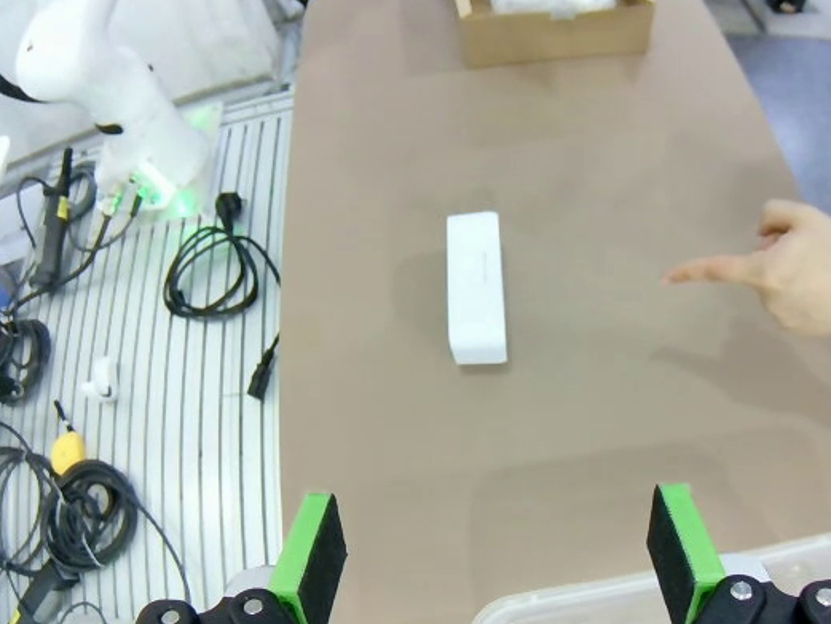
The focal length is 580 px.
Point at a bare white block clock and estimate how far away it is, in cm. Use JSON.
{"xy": [476, 288], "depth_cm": 50.3}
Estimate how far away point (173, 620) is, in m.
0.086
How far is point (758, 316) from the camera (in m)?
0.551
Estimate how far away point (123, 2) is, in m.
1.385
